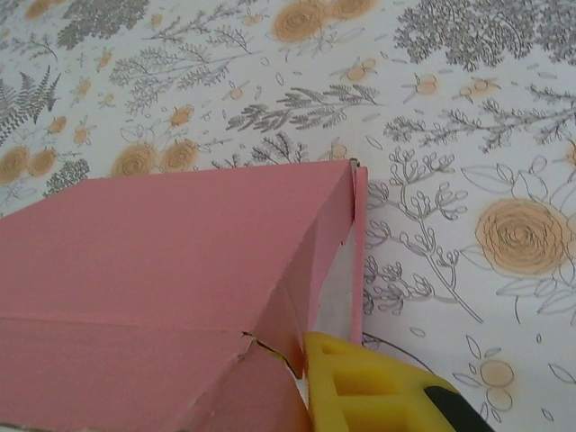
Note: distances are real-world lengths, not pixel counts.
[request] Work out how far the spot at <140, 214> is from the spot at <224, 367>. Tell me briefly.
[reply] Somewhere around 4 in.
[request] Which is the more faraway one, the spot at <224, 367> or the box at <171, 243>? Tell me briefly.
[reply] The box at <171, 243>.
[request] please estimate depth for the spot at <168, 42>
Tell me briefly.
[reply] 12 in or so.
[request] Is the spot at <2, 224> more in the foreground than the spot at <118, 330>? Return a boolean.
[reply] false
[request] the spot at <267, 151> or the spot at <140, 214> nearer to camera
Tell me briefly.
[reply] Looks like the spot at <140, 214>.
